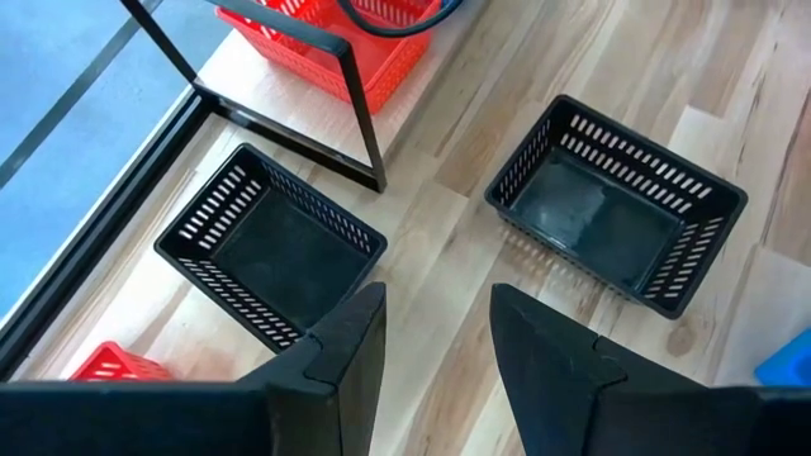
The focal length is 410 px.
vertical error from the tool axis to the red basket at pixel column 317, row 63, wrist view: Up: 6.9 centimeters.
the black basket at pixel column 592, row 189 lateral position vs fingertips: Right: 15.2 centimeters.
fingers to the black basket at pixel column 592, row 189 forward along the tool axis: 25.9 centimeters.
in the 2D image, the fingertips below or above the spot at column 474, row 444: Above.
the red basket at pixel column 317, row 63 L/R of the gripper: Left.
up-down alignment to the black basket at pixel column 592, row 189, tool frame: Down: 3.3 centimeters.
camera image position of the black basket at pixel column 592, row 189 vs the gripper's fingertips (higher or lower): Higher.
